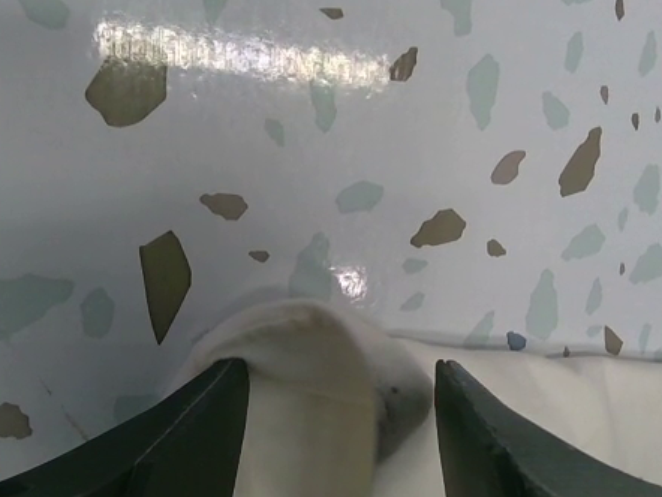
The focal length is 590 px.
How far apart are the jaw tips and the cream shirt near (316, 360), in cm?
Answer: 0.6cm
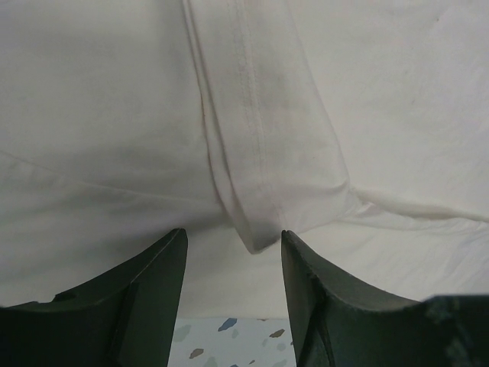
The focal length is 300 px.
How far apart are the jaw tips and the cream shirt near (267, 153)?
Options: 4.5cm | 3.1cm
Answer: 4.5cm
